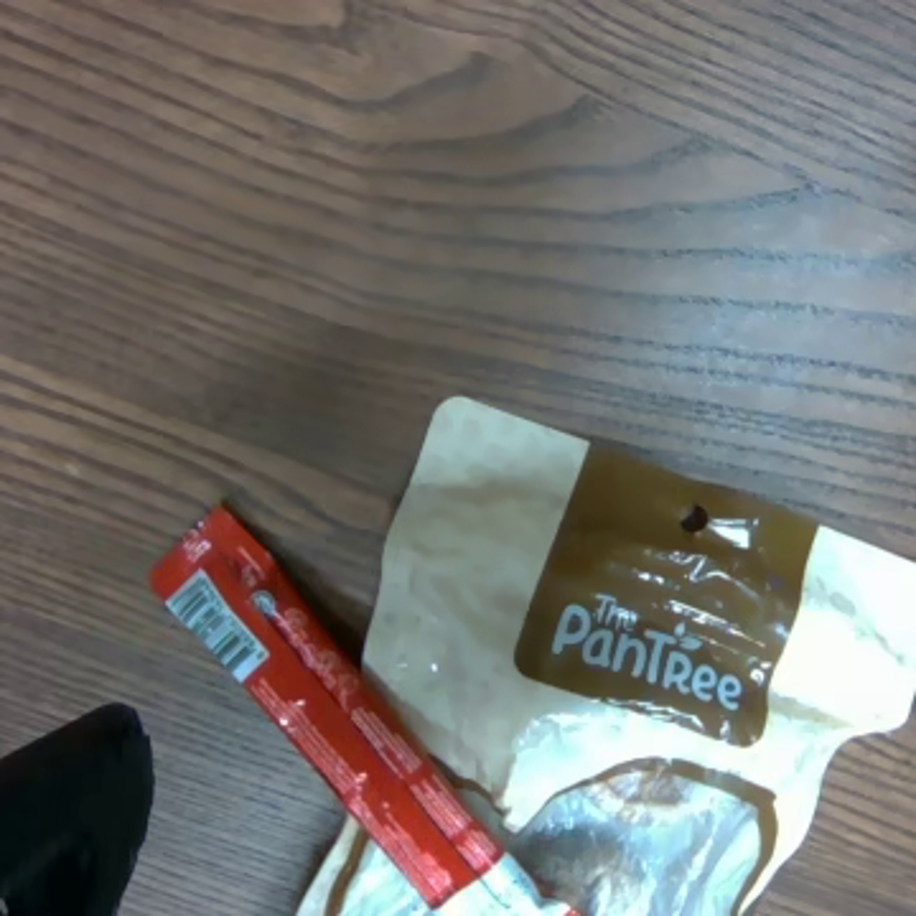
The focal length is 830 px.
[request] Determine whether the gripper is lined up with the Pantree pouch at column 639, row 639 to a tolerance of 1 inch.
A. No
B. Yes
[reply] A.
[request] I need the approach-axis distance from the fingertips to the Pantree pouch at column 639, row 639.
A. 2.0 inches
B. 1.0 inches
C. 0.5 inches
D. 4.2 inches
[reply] D.
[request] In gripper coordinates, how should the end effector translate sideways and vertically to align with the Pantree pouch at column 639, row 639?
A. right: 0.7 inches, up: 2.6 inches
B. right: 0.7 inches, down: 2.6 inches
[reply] B.
